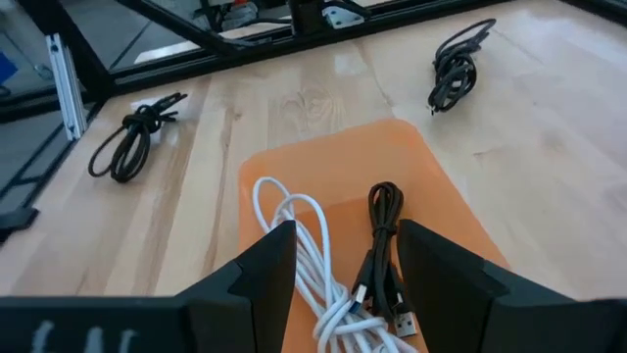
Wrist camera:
Operator: Can you tell me whether the surface at x=317, y=233 or the surface at x=380, y=135 is closer to the camera?
Robot: The nearer one is the surface at x=317, y=233.
Operator: The surface at x=313, y=297 vs the surface at x=445, y=166: is the first one nearer the camera? Write 1 for yes and 0 for no.
Robot: 1
Operator: What's the distance between the surface at x=252, y=238 and the surface at x=313, y=297? (Unit: centimeters)
Robot: Roughly 8.5 cm.
Operator: Less than 30 cm from the camera: is that where the surface at x=252, y=238 is? Write 1 for yes and 0 for no.
Robot: 1
Operator: Need depth of the surface at x=129, y=227 from the camera. (Unit: centimeters)
Robot: About 28.8 cm from the camera.
Operator: What's the range from the camera to the surface at x=142, y=268? (Unit: centimeters)
Robot: 25.3 cm.
Operator: distance the surface at x=142, y=268 and the surface at x=445, y=166
(Unit: centimeters)
Robot: Just about 26.4 cm.
